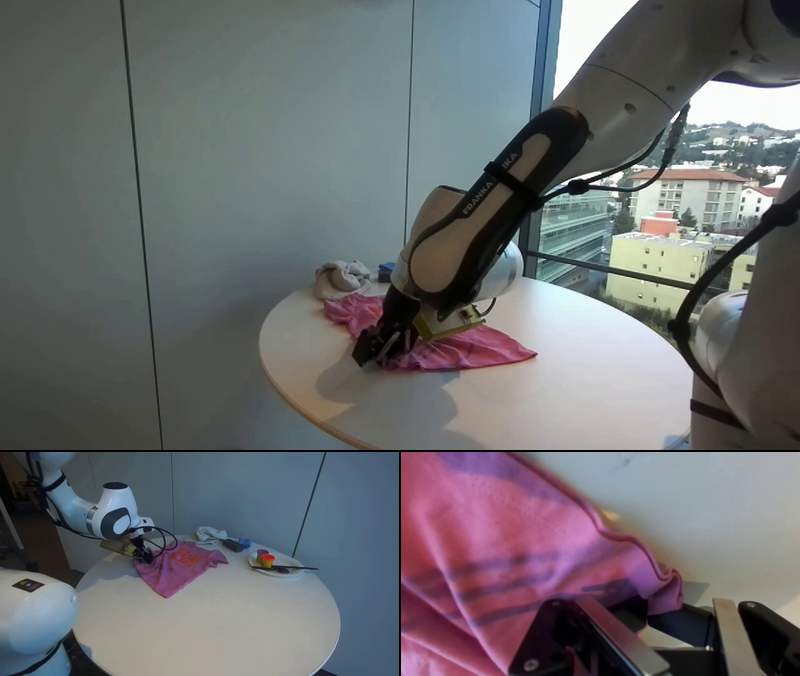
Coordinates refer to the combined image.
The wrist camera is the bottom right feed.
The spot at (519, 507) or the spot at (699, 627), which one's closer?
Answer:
the spot at (519, 507)
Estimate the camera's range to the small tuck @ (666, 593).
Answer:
roughly 13.1 centimeters
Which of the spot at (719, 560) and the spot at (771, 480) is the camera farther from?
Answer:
the spot at (719, 560)
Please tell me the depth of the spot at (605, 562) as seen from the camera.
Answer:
roughly 11.8 centimeters
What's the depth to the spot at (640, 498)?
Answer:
roughly 9.6 centimeters
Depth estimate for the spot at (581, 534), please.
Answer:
roughly 10.6 centimeters
